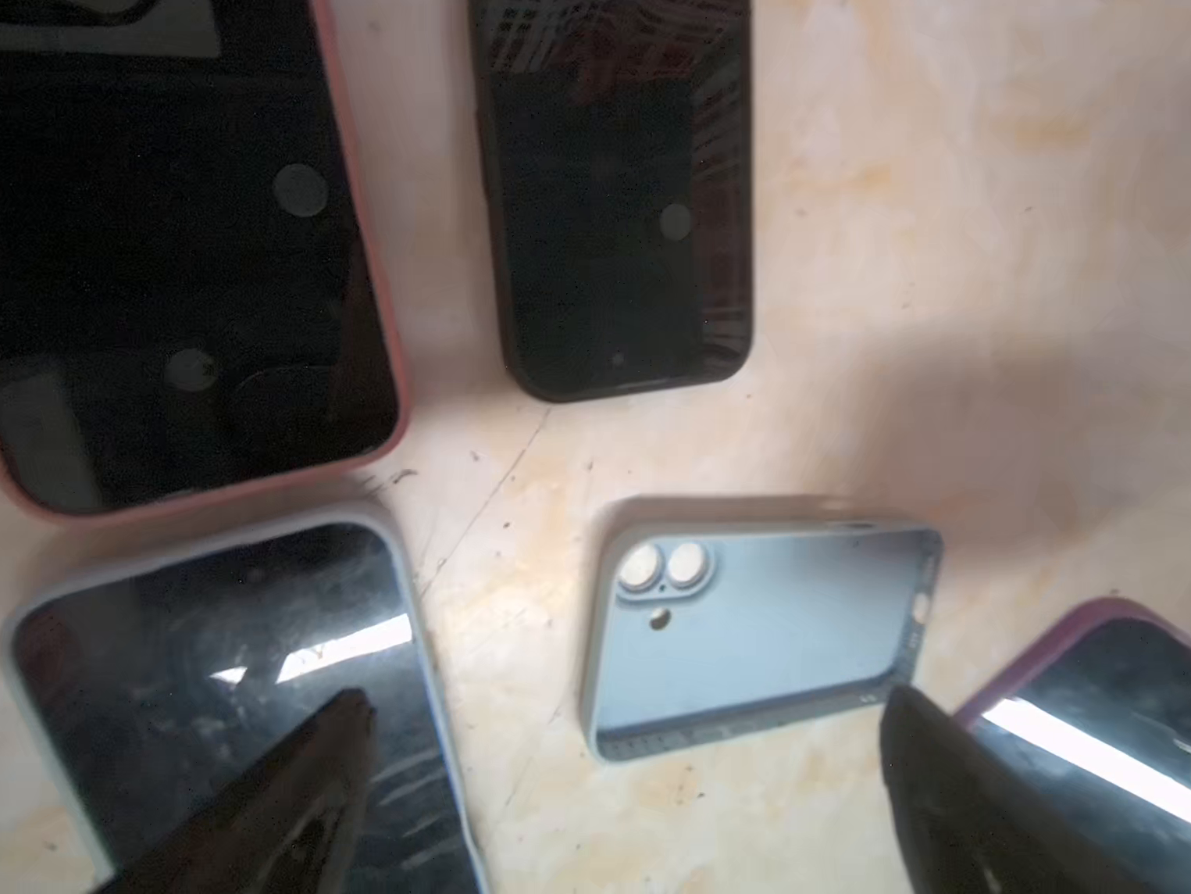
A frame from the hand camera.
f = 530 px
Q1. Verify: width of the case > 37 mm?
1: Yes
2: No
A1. 1

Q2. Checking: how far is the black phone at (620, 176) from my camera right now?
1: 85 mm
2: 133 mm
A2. 2

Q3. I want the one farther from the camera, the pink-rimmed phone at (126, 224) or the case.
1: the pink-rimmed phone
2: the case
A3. 2

